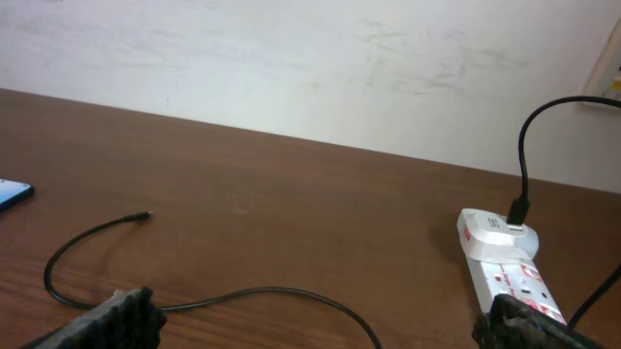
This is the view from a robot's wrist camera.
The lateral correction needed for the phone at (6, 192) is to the left.
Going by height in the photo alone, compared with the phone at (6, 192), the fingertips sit lower.
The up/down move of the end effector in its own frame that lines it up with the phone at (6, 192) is 97 mm down.
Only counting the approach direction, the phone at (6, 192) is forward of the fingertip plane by 262 mm.
